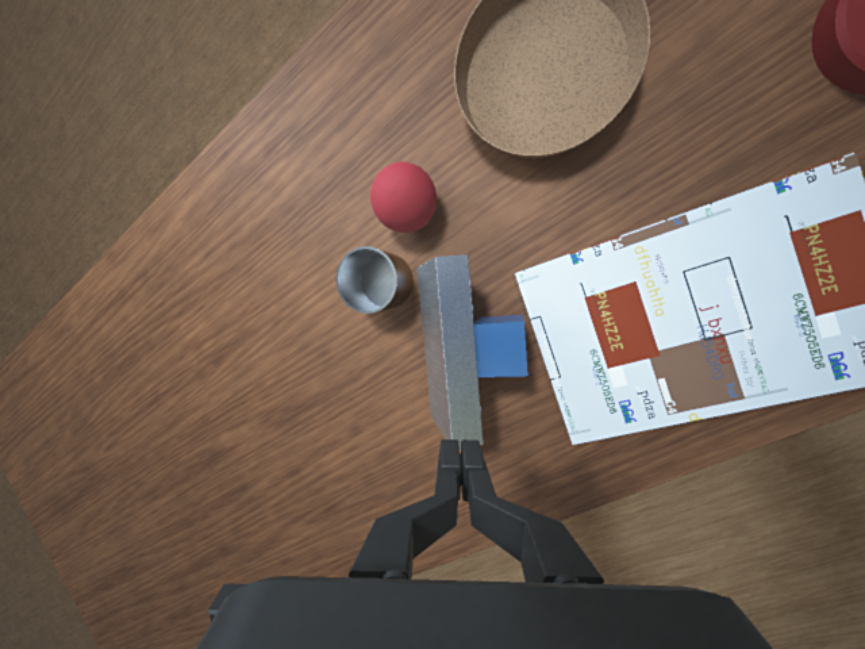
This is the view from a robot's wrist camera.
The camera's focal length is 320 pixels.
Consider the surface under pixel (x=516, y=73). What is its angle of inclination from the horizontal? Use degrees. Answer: 0
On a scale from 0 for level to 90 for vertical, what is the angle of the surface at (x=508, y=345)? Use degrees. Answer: 0
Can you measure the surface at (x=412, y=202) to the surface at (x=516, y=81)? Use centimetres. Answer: 13.5
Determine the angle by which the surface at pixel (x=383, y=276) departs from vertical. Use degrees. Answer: 90
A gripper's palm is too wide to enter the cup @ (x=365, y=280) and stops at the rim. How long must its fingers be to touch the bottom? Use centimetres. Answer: 4.3
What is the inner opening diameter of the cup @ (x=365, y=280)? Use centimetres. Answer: 5.3
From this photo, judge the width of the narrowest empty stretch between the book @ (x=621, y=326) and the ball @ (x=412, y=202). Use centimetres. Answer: 8.7
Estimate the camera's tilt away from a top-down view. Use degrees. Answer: 16
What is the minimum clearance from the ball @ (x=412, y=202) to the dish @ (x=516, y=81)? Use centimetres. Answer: 4.9
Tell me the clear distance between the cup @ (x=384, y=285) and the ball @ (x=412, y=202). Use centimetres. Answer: 1.9
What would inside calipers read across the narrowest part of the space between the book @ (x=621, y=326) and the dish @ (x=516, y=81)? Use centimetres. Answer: 7.6
